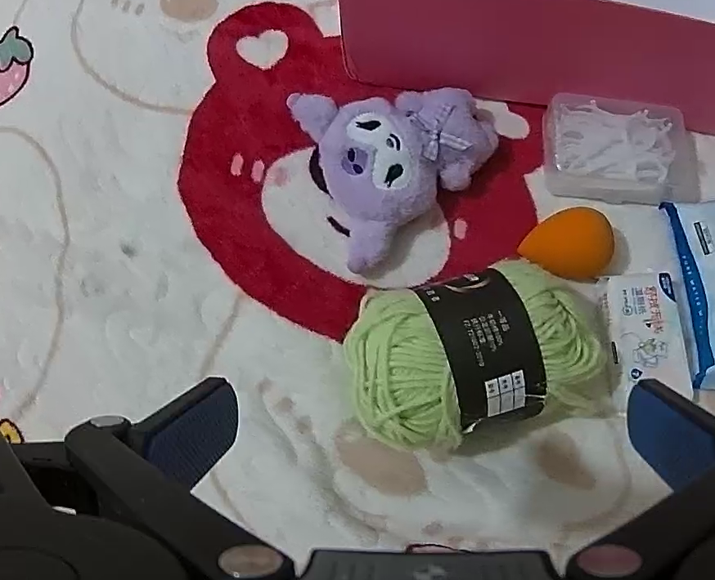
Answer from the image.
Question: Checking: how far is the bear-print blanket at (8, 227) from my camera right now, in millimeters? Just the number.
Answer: 359

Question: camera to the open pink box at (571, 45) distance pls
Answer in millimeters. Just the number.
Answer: 311

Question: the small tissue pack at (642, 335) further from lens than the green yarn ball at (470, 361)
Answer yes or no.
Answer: Yes

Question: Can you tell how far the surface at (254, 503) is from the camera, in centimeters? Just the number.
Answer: 29.1

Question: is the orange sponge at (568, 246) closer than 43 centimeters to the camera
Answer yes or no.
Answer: Yes

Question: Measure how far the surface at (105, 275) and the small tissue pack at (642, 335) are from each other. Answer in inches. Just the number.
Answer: 12.2

